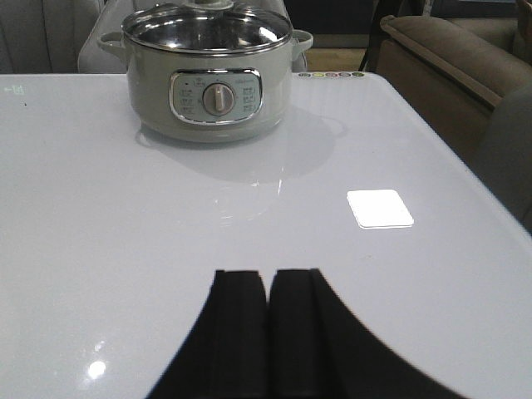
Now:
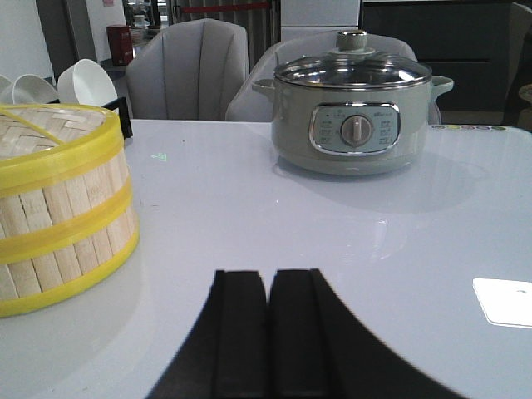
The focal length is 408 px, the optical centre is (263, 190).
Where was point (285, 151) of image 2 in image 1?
[147, 119]
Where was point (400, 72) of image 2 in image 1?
[262, 29]
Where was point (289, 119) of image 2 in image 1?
[146, 85]
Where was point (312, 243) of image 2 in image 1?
[181, 230]
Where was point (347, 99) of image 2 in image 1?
[206, 66]
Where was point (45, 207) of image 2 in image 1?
out of view
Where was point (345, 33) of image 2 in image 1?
out of view
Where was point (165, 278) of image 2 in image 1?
[11, 299]
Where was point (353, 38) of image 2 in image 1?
out of view
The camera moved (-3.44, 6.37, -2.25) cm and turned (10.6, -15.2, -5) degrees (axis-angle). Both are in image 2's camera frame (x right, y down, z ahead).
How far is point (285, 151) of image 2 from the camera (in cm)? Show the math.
In image 1: (147, 119)
Lens distortion: small
Without the rotation = (147, 119) rotated by (-10.6, 15.2, 5) degrees = (262, 192)
Shift in y = 192 - 151 = 41 px
Pixels from centre = 192 - 190 = 2 px
Depth = (focal length * move down - pixels from centre * move ahead) / shift = (408 * 6.37 - 2 * (-2.25)) / 41 = (2598.96 - (-4.5)) / 41 = 2603.46 / 41 = 63.5 cm
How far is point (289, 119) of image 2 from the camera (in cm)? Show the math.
In image 1: (146, 85)
Lens distortion: small
Without the rotation = (146, 85) rotated by (-10.6, 15.2, 5) degrees = (265, 161)
Shift in y = 161 - 119 = 42 px
Pixels from centre = 161 - 190 = -29 px
Depth = (focal length * move down - pixels from centre * move ahead) / shift = (408 * 6.37 - (-29) * (-2.25)) / 42 = (2598.96 - 65.25) / 42 = 2533.71 / 42 = 60.3 cm
